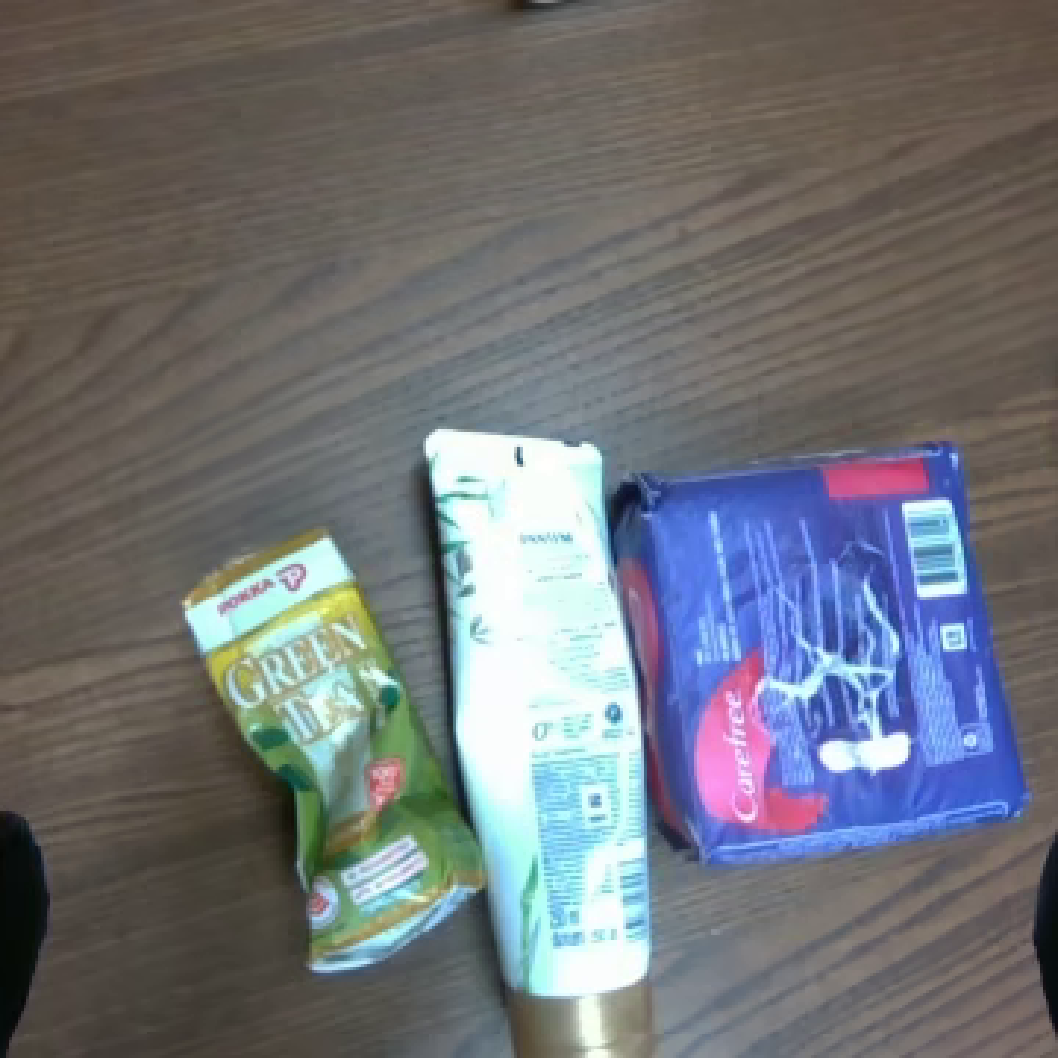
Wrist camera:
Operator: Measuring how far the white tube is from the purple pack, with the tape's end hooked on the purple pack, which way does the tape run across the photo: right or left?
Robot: Left
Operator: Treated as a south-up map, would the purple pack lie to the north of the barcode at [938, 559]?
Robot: Yes
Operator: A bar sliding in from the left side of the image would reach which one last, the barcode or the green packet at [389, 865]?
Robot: The barcode
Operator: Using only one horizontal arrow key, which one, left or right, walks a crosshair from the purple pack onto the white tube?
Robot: Left
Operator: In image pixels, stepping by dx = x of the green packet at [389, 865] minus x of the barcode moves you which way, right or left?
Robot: Left
